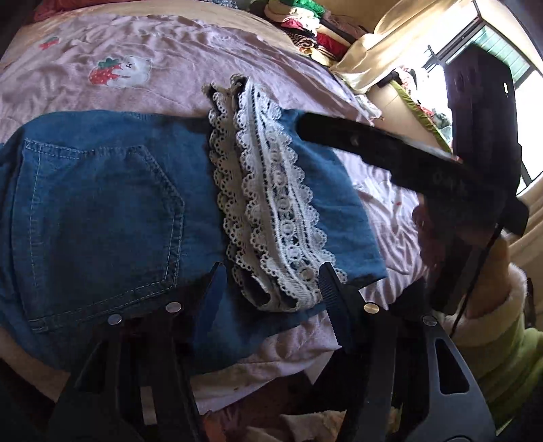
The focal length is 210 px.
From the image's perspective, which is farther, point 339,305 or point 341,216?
point 341,216

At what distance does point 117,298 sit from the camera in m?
0.077

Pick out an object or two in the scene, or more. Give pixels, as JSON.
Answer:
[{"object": "window", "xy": [501, 46]}]

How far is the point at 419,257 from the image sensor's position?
0.294 m

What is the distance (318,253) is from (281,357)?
94 millimetres

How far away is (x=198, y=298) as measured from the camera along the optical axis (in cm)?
8.2

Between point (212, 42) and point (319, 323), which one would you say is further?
point (212, 42)

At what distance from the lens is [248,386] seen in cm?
14.1

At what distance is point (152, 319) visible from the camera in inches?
2.59

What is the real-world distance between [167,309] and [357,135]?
0.122 metres

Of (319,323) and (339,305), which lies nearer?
(339,305)

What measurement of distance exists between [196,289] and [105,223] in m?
0.065

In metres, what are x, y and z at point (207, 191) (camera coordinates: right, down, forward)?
(-0.044, -0.018, 0.139)

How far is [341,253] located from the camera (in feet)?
0.598

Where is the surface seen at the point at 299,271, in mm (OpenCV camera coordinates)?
(21, 40, 147)

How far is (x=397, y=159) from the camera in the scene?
0.085 metres

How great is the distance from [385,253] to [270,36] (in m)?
1.005

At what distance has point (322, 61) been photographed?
135.9 cm
